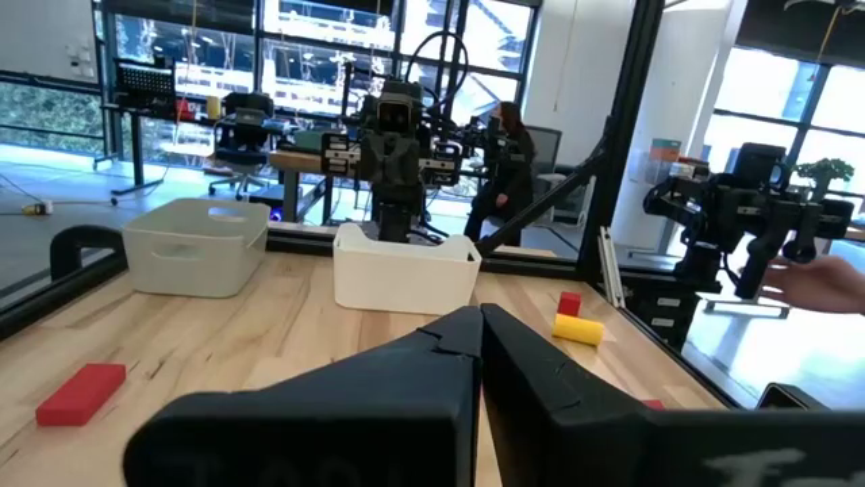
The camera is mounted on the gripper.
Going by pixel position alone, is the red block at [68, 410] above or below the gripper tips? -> Below
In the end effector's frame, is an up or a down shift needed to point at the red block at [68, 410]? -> Down
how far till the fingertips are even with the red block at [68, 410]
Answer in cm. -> Around 16.6 cm
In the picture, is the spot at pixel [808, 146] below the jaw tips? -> No
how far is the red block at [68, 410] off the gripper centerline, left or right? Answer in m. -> Left 0.288 m
